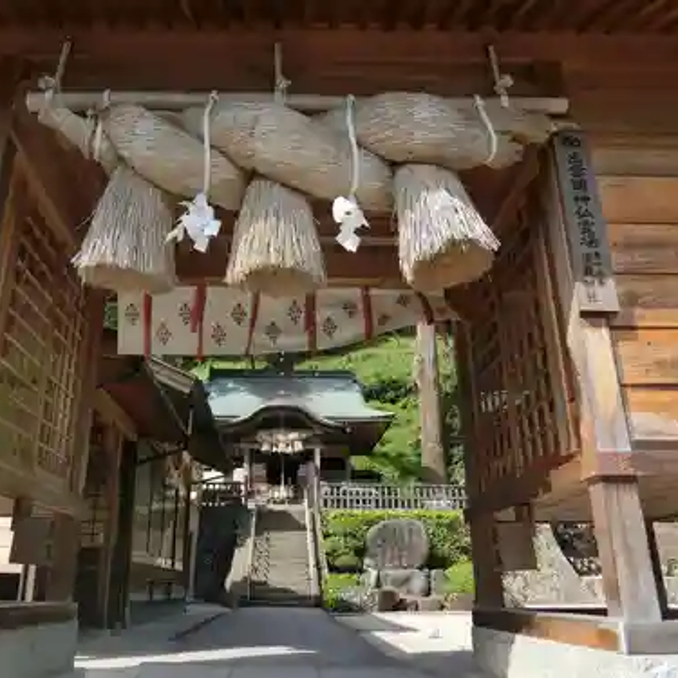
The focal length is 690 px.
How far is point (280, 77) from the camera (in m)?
3.47
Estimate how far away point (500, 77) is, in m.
3.54
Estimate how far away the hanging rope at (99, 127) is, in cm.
330.5
